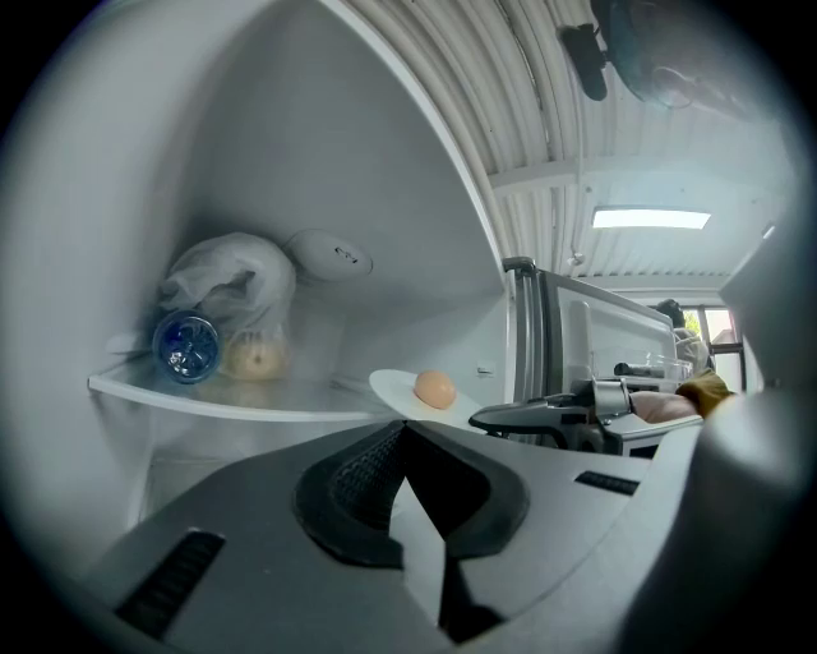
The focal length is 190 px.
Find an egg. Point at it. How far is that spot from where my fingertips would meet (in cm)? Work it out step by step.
Where the fingertips would meet: pixel (419, 416), depth ~ 11.0 cm
Egg: pixel (435, 388), depth ~ 21.0 cm
Ahead = object depth - fingertip depth = 21.0 - 11.0 = 10.0 cm
Right of the fingertips ~ 2.6 cm
Down from the fingertips ~ 1.6 cm
Straight-line distance = sqrt(ahead**2 + right**2 + down**2) = sqrt(10.0**2 + 2.6**2 + 1.6**2) = 10.5 cm
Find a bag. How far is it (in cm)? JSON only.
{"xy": [234, 277], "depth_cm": 16.8}
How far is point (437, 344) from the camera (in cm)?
35.9
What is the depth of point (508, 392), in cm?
26.9
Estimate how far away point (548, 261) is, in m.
2.038
